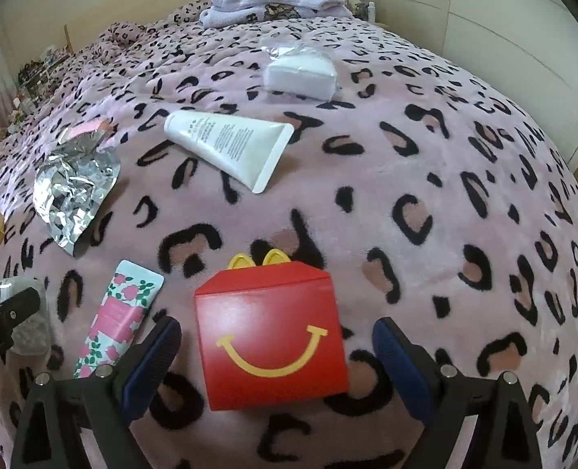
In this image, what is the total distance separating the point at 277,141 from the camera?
0.140 m

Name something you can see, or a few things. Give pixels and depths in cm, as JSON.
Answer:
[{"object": "red box", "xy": [272, 335], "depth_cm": 8.0}]

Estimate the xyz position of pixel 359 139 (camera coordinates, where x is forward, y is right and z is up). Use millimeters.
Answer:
(159, 49, 65)

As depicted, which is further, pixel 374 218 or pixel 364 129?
pixel 364 129

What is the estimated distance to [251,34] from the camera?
1.338ft

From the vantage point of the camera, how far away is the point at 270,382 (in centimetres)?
7.2

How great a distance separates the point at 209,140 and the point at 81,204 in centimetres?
11.0

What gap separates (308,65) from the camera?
6.91 inches

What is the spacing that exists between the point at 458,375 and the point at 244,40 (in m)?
0.573

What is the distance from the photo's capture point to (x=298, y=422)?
8.9 centimetres

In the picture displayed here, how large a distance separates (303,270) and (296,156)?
0.277 feet

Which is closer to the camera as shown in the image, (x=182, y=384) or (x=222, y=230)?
(x=182, y=384)

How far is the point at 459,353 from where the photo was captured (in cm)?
9.9

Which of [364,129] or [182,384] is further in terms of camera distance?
[364,129]

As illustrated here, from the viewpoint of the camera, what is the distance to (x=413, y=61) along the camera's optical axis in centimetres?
25.9

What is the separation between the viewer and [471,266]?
12.5 cm

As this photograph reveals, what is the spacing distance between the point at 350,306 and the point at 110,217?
171 mm

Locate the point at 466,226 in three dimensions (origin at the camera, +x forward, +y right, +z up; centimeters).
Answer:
(13.7, 11.9, 0.7)
